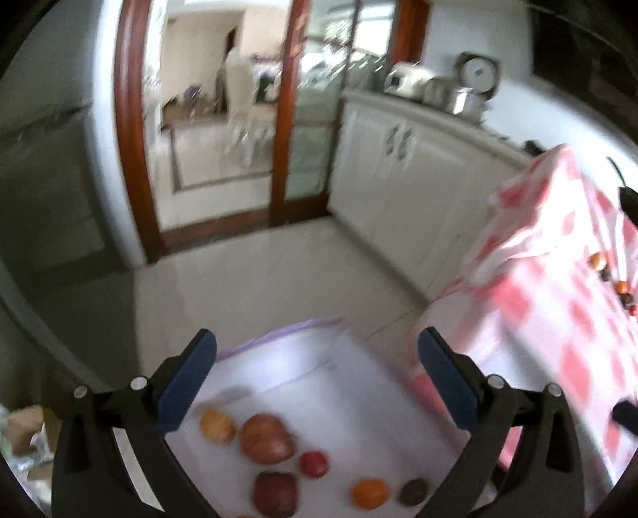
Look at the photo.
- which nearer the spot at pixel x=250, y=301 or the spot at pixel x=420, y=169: The spot at pixel x=420, y=169.
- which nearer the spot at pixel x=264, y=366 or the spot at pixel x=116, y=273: The spot at pixel x=264, y=366.
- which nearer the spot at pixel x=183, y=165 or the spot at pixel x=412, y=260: The spot at pixel x=412, y=260.
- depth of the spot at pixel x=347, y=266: 1.23 meters.
